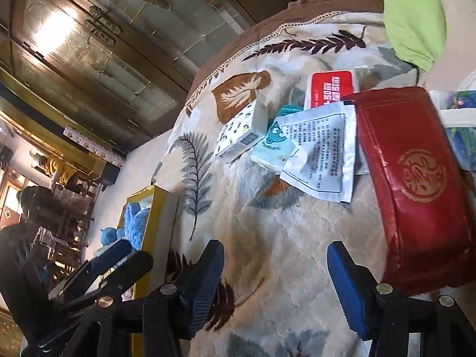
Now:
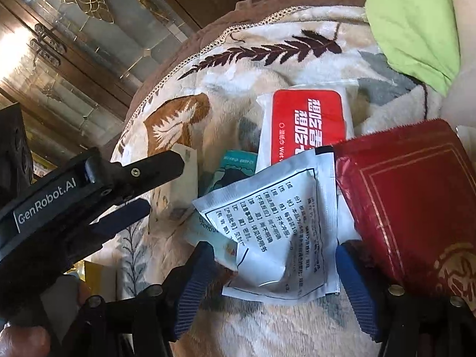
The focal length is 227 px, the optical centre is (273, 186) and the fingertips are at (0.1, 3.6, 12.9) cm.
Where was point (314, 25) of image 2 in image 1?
[348, 26]
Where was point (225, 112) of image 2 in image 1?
[282, 83]
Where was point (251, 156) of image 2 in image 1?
[299, 108]
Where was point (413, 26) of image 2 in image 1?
[411, 27]
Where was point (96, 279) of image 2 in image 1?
[161, 202]
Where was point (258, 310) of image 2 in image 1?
[295, 204]
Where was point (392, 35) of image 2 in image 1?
[397, 33]
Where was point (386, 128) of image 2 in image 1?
[380, 88]
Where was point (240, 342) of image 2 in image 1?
[278, 230]
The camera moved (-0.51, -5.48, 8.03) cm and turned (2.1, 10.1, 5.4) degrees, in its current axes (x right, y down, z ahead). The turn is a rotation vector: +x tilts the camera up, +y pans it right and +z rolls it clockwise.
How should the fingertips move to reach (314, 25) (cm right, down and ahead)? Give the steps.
Match in image 1: (348, 26)
Lens distortion: too large to triangulate
Depth by eye ≈ 19.8 cm
Right of the camera ≈ 4.5 cm
Down from the camera ≈ -17.5 cm
Offset = (right, down, depth) − fingertips = (4.5, -17.5, 19.8) − (0.1, 3.6, 12.9) = (4.4, -21.1, 6.9) cm
Between the fingers? no
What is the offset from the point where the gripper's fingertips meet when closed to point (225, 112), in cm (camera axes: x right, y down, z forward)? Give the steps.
Match in image 1: (282, 83)
Lens distortion: too large to triangulate
Depth by eye ≈ 19.5 cm
Right of the camera ≈ -4.4 cm
Down from the camera ≈ -6.6 cm
Offset = (right, down, depth) − fingertips = (-4.4, -6.6, 19.5) − (0.1, 3.6, 12.9) = (-4.5, -10.2, 6.6) cm
Between the fingers? no
